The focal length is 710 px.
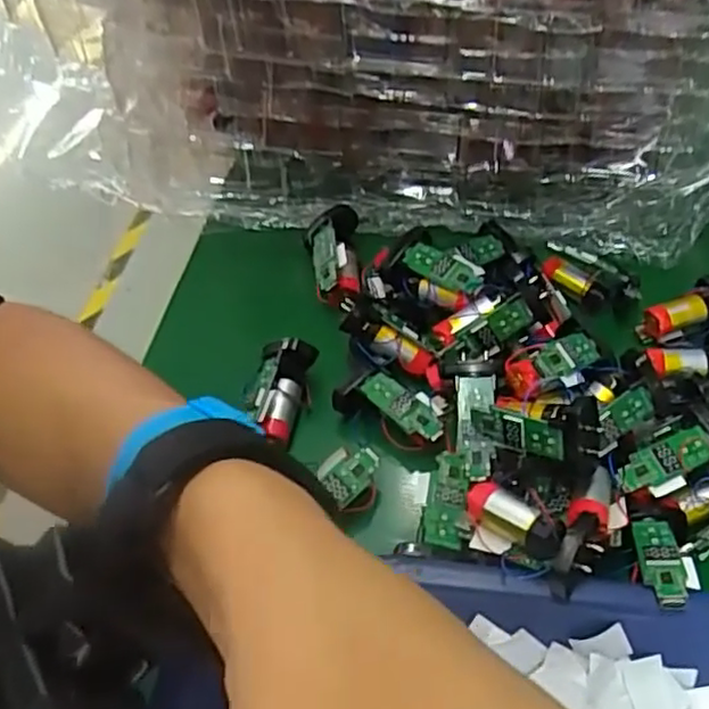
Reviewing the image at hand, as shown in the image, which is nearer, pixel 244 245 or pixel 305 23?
pixel 305 23

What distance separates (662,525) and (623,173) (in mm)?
178

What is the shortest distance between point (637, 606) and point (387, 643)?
140 mm

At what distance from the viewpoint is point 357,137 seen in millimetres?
360

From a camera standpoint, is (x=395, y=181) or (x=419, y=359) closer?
(x=419, y=359)

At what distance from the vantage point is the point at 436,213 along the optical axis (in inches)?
15.68

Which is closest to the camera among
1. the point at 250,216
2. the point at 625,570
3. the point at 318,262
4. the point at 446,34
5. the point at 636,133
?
the point at 625,570

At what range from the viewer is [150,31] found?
33.9 cm

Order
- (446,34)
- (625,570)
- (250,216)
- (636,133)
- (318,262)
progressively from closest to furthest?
1. (625,570)
2. (446,34)
3. (636,133)
4. (318,262)
5. (250,216)

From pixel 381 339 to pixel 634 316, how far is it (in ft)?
0.440

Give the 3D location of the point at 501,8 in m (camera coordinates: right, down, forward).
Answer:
(0.054, -0.126, 0.250)

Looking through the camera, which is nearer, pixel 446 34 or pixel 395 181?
pixel 446 34

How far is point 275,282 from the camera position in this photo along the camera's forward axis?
44.3 cm

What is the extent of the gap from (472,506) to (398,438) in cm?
6.2

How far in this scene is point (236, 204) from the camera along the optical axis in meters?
0.414

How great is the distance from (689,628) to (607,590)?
32mm

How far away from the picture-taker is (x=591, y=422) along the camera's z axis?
0.253m

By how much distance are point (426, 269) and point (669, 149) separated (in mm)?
133

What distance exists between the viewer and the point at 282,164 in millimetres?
406

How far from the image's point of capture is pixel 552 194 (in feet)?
1.182

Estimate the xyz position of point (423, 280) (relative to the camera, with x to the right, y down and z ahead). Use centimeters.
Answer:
(3.4, -3.6, 33.9)

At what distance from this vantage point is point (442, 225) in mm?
404

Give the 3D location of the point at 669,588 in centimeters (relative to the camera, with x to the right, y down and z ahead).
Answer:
(11.1, 8.3, 23.5)
